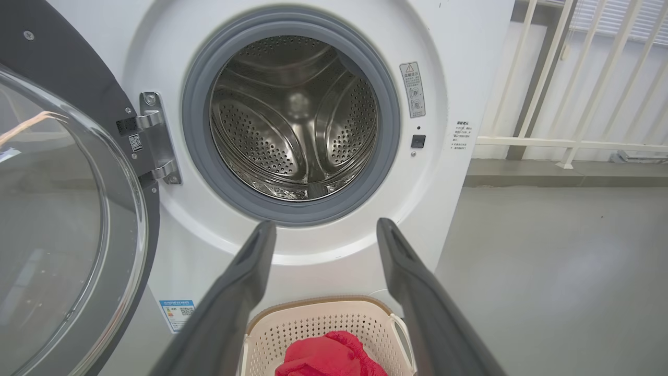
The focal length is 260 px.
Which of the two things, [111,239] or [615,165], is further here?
[615,165]

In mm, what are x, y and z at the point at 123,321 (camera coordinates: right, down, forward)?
(-216, 123, 252)

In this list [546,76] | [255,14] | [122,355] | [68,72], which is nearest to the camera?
[68,72]

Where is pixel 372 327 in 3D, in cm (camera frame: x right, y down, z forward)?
(8.5, 27.8, 56.2)

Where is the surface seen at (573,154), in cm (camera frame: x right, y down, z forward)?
(149.7, -29.6, 154.3)

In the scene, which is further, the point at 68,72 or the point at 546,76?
the point at 546,76

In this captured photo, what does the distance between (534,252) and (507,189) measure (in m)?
0.587

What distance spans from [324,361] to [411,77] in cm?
48.6

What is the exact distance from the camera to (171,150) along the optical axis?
39.4cm

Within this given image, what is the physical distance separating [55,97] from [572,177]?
6.824 ft

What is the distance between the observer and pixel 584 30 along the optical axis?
4.176 feet

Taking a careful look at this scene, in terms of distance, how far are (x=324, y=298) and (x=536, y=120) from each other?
178.5cm

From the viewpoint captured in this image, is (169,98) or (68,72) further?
(169,98)

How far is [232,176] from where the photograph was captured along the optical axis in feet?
1.478

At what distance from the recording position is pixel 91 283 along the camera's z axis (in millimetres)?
283

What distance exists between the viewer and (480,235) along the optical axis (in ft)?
3.370

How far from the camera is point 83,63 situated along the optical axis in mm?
253

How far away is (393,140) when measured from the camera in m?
0.431

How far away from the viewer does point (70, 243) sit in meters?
0.257

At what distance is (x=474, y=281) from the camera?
2.644 feet

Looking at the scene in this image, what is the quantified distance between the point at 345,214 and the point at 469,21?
353mm

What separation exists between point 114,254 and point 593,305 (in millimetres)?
1157

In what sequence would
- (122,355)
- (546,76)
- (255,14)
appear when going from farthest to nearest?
(546,76) > (122,355) > (255,14)
